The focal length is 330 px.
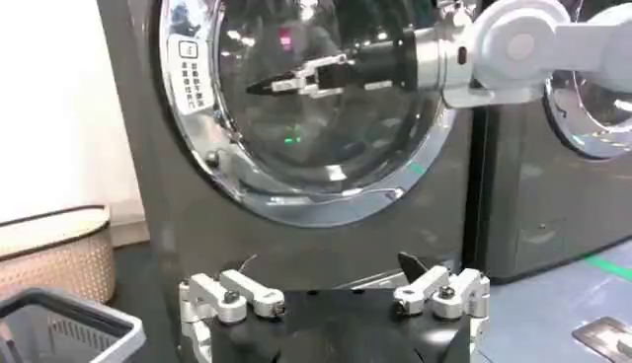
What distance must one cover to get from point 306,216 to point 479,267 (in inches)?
22.19

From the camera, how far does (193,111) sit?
473mm

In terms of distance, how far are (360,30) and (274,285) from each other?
0.511 meters

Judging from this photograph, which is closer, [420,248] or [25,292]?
[25,292]

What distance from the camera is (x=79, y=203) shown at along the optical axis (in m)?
1.163

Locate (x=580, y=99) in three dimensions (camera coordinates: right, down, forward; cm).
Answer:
(64.9, -21.4, 79.6)

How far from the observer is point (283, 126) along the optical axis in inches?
22.43

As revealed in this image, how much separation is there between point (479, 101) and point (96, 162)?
1249mm

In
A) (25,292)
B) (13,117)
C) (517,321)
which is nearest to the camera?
(25,292)

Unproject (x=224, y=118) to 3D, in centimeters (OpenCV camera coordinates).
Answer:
(-14.0, -10.2, 49.5)

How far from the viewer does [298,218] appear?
0.595 metres

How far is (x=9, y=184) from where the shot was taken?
3.507ft

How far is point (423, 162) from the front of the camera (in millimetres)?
671

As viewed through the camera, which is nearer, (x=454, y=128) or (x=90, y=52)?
(x=454, y=128)

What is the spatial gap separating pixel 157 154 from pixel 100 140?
830mm

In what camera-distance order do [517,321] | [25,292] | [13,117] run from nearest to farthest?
1. [25,292]
2. [517,321]
3. [13,117]

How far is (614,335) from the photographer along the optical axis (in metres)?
0.675

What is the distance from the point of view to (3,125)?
3.370 feet

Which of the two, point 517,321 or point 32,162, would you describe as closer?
point 517,321

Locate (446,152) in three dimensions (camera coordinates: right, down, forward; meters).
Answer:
(0.300, -0.077, 0.752)

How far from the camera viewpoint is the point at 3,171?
1051 mm

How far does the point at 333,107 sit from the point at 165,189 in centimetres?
32.3

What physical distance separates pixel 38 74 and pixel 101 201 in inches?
17.84
